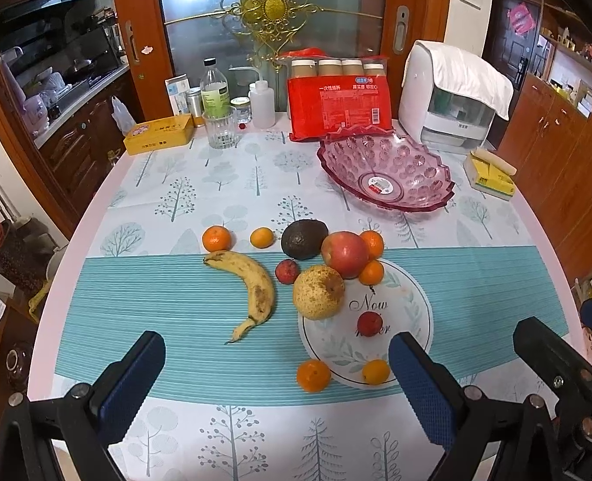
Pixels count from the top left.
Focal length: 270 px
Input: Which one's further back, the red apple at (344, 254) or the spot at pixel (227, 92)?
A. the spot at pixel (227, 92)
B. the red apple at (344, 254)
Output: A. the spot at pixel (227, 92)
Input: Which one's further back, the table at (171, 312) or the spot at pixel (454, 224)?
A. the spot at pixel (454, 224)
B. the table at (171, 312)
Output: A. the spot at pixel (454, 224)
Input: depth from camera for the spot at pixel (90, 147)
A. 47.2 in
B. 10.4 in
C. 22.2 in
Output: A. 47.2 in
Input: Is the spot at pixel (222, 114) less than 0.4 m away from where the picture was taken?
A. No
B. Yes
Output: A. No
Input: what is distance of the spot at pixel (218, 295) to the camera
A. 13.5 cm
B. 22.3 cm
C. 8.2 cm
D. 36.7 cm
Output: D. 36.7 cm
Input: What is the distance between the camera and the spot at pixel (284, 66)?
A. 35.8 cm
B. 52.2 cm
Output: B. 52.2 cm
